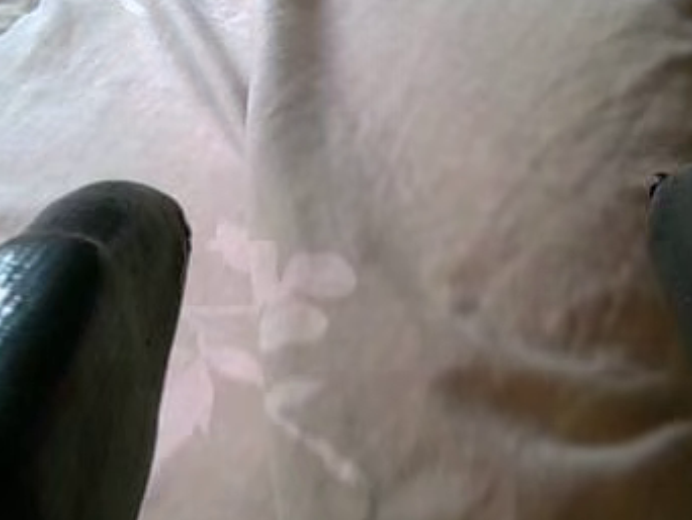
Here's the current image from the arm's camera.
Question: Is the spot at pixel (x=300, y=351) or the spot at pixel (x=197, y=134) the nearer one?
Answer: The spot at pixel (x=300, y=351)

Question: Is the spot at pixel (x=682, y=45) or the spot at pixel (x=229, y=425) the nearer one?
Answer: The spot at pixel (x=229, y=425)

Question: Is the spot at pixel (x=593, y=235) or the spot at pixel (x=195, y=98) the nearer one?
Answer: The spot at pixel (x=593, y=235)

